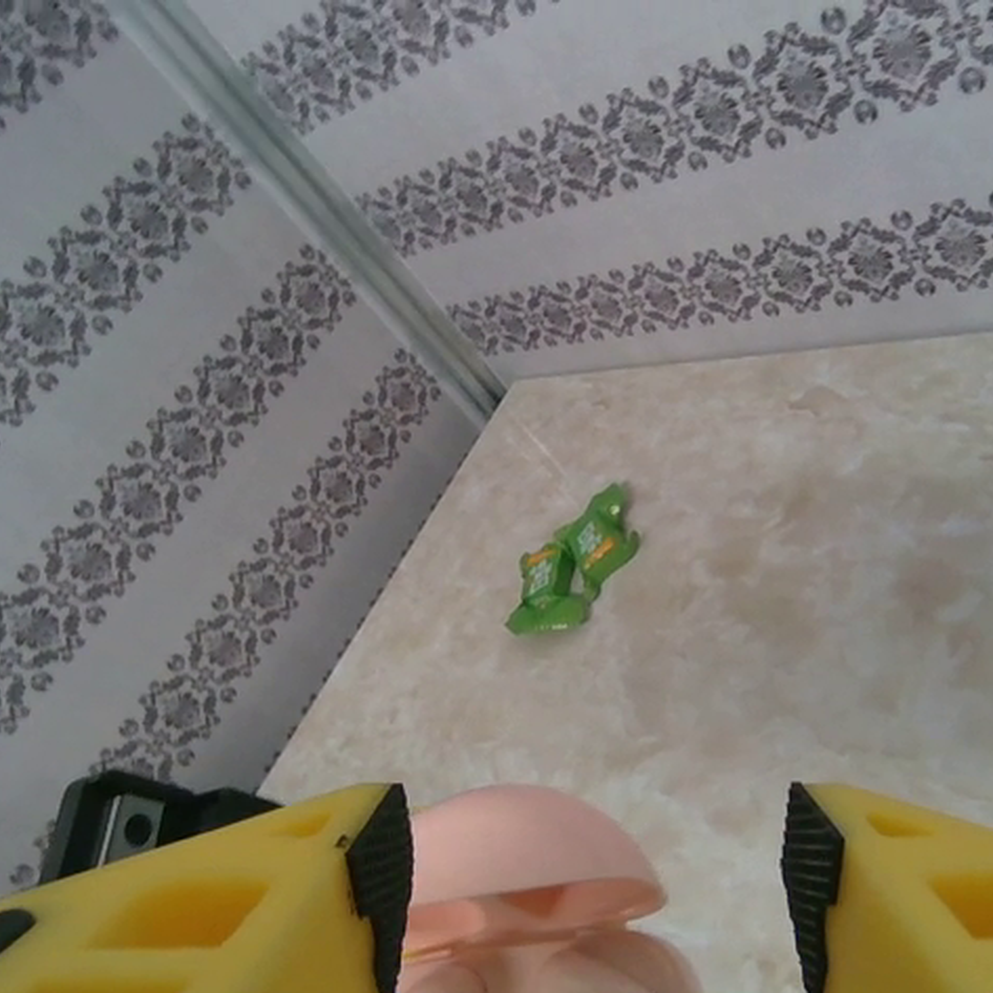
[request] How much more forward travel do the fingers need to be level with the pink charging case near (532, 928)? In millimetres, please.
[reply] 13
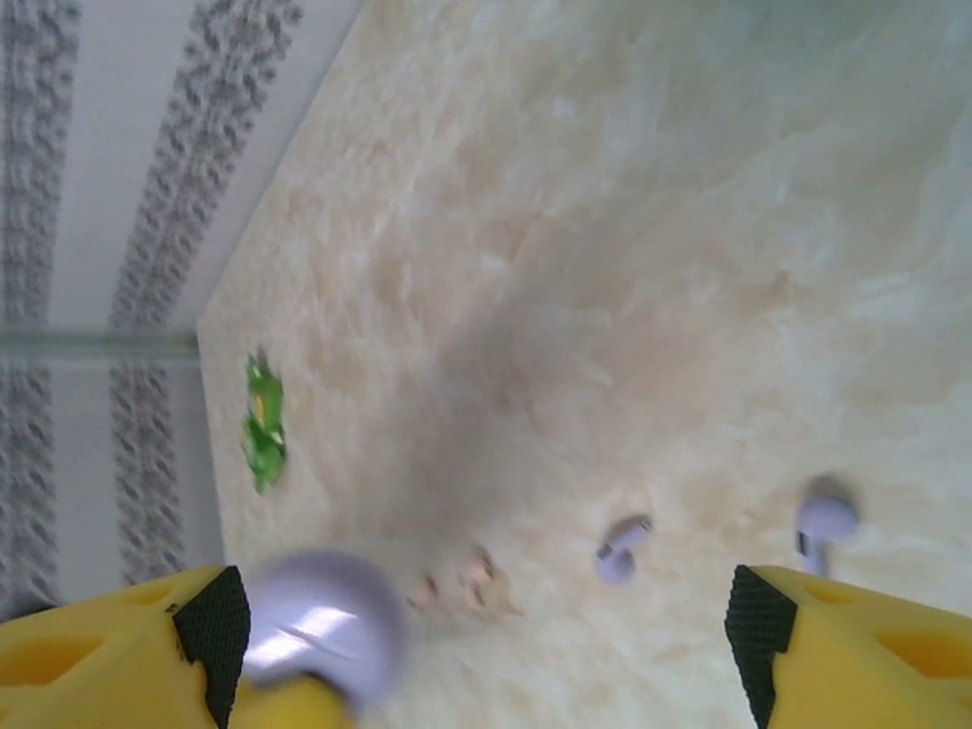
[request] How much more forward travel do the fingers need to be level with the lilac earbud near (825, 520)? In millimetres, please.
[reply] 79
